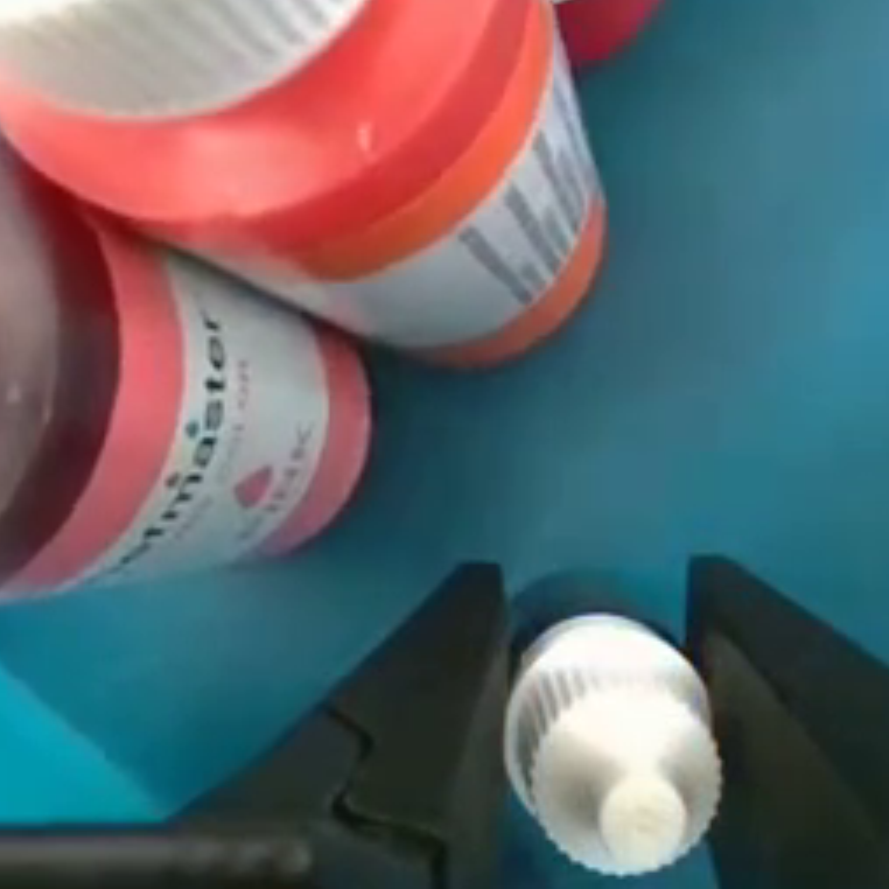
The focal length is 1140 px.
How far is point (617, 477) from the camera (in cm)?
13.5
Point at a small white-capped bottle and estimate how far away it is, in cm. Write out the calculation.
Location: (610, 743)
Edge pixels: (612, 614), (612, 873)
Size in the image = 873 - 614 = 259 px
Physical size ≈ 2.1 cm
Depth = focal length × physical size / size in the image = 1140 × 2.1 / 259 = 9.2 cm
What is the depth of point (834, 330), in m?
0.13
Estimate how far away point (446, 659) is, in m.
0.08
